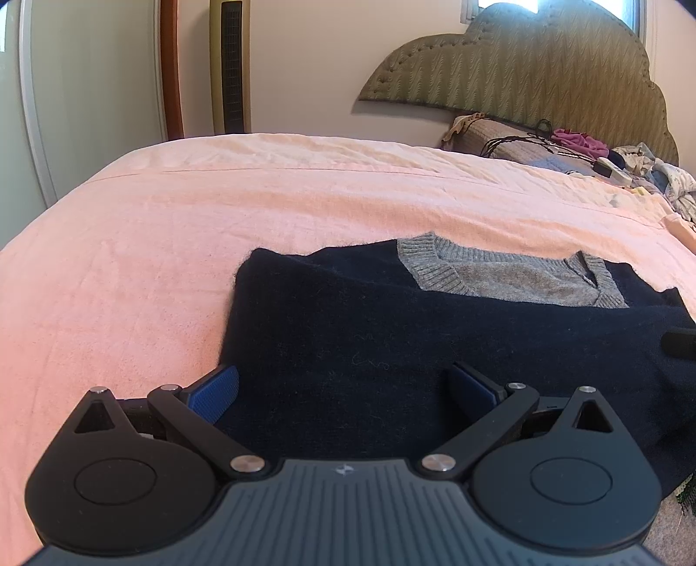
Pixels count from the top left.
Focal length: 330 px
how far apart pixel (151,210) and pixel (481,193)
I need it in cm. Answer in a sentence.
It's about 35 centimetres.
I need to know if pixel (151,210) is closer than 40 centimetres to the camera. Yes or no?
yes
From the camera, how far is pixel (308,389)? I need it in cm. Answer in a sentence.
It's roughly 13 centimetres from the lens.
